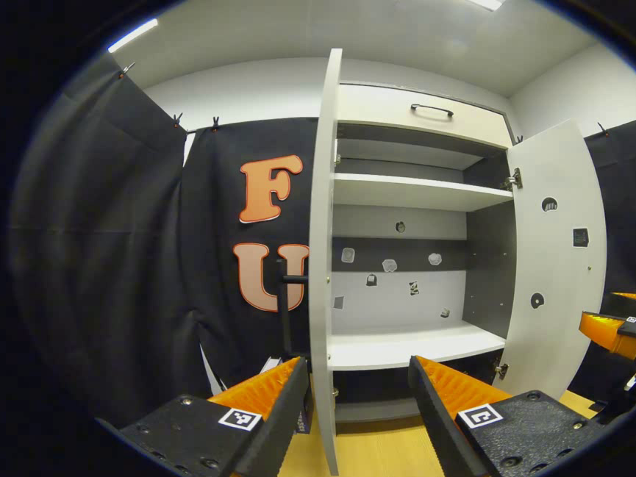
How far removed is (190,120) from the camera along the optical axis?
1.736ft

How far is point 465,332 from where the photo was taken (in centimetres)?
28.7

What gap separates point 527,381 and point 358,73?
2.395ft

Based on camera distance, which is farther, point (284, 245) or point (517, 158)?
point (284, 245)

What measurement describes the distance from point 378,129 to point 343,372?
0.352 meters

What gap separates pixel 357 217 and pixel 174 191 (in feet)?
1.334

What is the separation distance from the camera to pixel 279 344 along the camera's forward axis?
466 mm

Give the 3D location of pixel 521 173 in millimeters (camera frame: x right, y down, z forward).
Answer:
(244, -96, 197)

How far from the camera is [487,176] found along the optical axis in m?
0.273

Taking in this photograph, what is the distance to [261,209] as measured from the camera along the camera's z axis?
471 mm

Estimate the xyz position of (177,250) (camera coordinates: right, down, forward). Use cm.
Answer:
(-30.7, 2.6, 44.4)

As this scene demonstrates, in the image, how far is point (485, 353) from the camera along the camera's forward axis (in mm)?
251

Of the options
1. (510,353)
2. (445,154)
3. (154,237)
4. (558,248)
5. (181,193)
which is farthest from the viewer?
(181,193)

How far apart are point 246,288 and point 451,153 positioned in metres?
0.469

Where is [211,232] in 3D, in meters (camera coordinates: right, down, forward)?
(-0.233, -0.015, 0.475)

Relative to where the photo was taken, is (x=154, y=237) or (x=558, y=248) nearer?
(x=558, y=248)

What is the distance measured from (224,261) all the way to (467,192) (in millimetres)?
461

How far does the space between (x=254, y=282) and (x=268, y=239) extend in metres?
0.105

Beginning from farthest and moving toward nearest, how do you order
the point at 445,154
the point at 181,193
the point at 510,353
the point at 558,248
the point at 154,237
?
the point at 181,193 > the point at 154,237 > the point at 445,154 > the point at 510,353 > the point at 558,248

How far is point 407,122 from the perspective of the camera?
23.1 centimetres

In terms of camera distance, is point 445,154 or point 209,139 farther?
point 209,139

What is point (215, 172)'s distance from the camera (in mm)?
487

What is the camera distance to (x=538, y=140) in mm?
155
